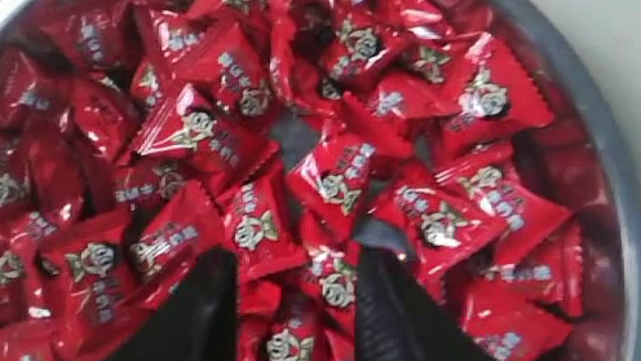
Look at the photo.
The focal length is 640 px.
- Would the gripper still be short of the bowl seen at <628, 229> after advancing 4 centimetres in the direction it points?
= Yes
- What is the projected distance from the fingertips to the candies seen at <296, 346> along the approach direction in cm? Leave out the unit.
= 6.3
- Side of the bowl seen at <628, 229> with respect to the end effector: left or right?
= right
